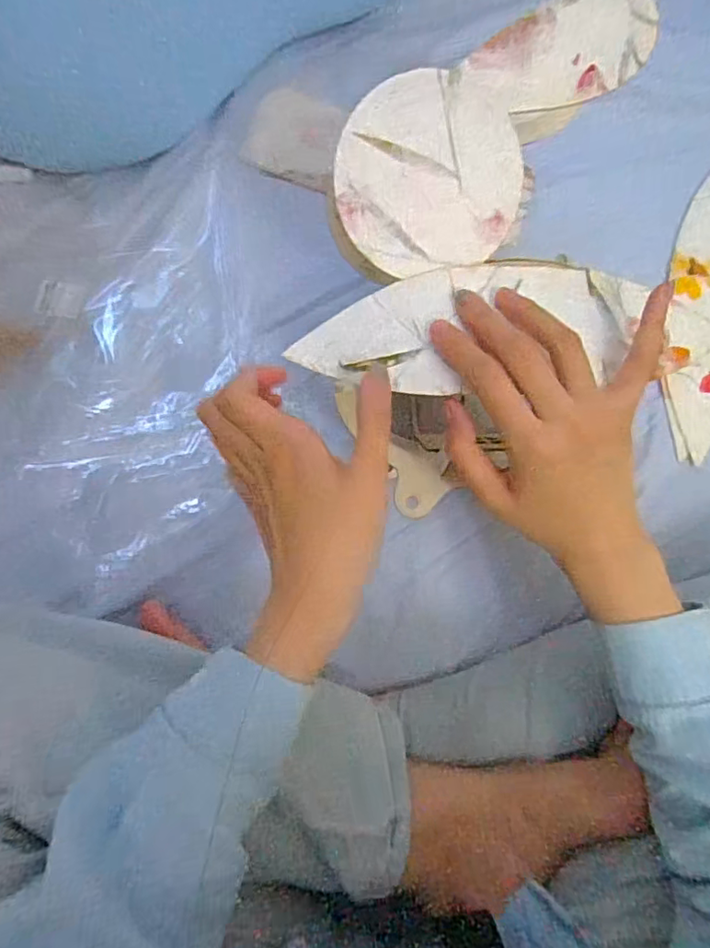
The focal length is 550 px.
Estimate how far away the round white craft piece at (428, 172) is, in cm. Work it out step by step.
Endpoints: (425, 67), (425, 272)
Real size ≈ 11.8 cm
Apparent size = 272 - 67 = 205 px
Depth = focal length · real size / apparent size = 550 · 11.8 / 205 = 31.7 cm
